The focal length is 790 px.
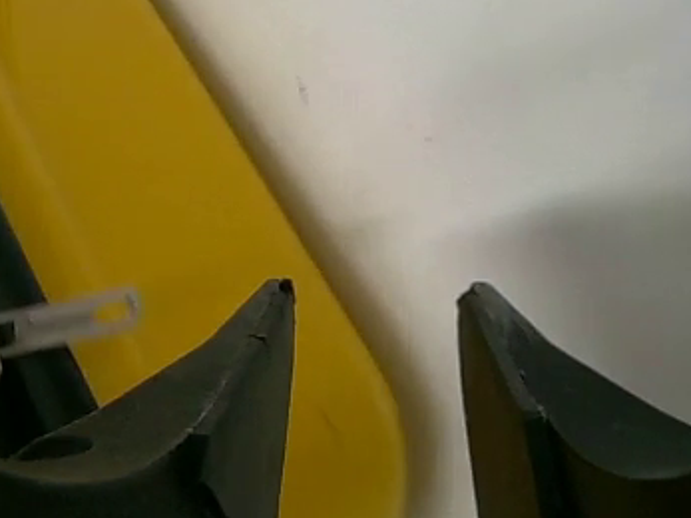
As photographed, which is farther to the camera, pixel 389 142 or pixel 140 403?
pixel 389 142

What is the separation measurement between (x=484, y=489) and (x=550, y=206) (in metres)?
0.10

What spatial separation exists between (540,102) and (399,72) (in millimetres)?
50

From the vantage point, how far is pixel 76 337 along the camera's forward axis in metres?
0.20

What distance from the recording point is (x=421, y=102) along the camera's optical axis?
0.746ft

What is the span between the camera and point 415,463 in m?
0.26

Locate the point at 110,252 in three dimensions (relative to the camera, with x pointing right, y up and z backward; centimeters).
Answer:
(-6.3, 0.2, -21.4)

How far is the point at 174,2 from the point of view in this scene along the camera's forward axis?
309 mm

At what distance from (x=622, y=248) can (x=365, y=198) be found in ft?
0.29

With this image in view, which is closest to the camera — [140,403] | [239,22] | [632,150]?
[140,403]

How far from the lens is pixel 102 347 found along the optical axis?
19.9 cm

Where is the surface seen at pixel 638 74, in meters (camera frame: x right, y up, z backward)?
(0.069, 0.043, -0.178)

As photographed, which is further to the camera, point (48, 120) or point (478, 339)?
point (48, 120)

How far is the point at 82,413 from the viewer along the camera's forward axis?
0.618 feet

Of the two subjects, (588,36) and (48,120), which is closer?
(588,36)

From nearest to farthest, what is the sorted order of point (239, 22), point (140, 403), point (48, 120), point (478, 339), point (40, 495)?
point (40, 495)
point (140, 403)
point (478, 339)
point (48, 120)
point (239, 22)

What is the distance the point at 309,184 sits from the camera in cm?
26.9

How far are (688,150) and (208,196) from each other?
14.0 centimetres

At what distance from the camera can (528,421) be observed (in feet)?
0.28

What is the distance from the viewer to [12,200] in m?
0.21

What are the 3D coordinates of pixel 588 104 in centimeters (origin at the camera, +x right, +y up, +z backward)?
(6.0, 3.8, -18.9)

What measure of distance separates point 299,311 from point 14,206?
0.08m
